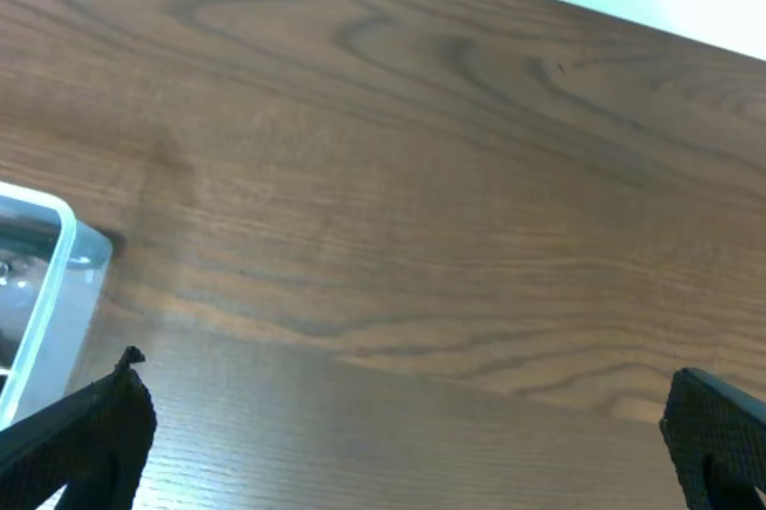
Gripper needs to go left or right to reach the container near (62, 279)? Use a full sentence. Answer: Relative to the gripper, the container near (62, 279) is on the left.
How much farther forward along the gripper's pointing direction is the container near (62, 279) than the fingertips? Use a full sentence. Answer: Depth-wise, along the approach, the container near (62, 279) lies in front of the fingers by 0.189 meters.
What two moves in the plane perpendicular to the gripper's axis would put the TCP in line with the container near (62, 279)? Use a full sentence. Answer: The gripper should go 0.197 meters to the left and 0.088 meters down.
